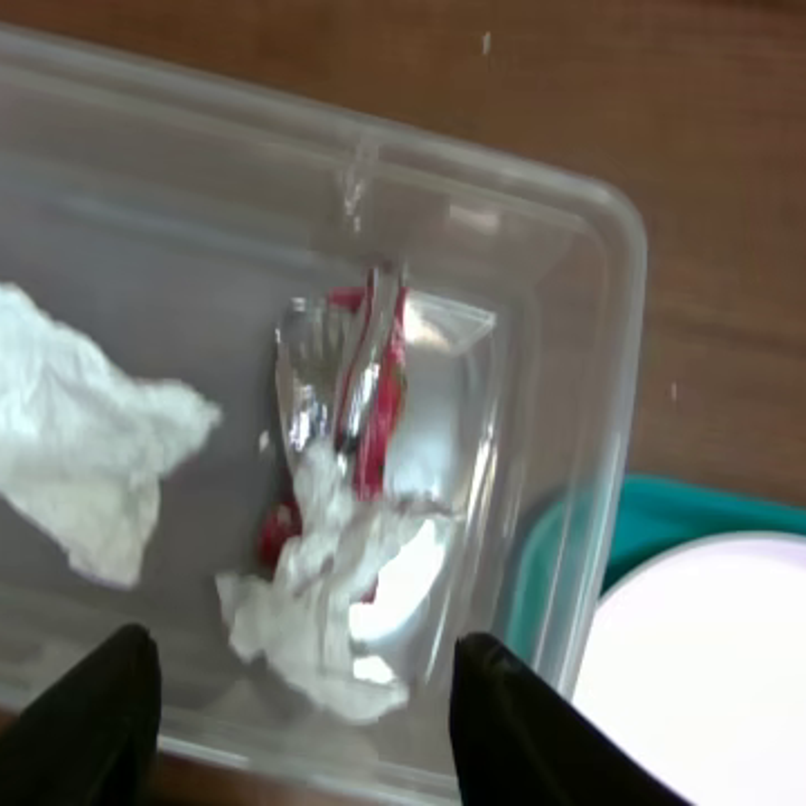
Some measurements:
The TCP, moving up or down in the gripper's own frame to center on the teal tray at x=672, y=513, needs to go 0.098 metres down.
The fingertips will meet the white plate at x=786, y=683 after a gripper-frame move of 0.193 metres to the right, 0.156 metres down and 0.141 metres forward.
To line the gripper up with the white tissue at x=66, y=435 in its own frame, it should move 0.094 metres to the left and 0.062 metres down.
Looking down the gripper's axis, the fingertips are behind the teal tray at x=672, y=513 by 0.176 metres.
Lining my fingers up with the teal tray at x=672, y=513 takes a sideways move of 0.149 metres to the right.
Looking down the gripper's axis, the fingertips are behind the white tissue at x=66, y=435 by 0.176 metres.
